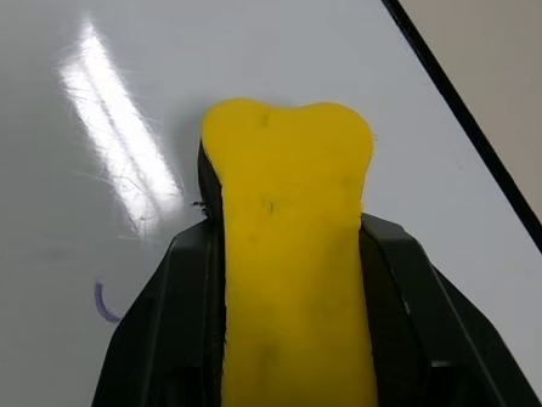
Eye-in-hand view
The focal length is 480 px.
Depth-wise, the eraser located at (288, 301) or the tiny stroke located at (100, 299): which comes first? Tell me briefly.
It's the eraser.
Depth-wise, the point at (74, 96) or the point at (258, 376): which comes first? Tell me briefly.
It's the point at (258, 376).
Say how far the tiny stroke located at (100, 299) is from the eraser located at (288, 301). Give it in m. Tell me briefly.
It's about 0.048 meters.
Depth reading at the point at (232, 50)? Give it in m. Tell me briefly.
0.124 meters from the camera.
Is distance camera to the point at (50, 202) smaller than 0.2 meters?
Yes
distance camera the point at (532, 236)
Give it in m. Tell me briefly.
0.123 meters or so.
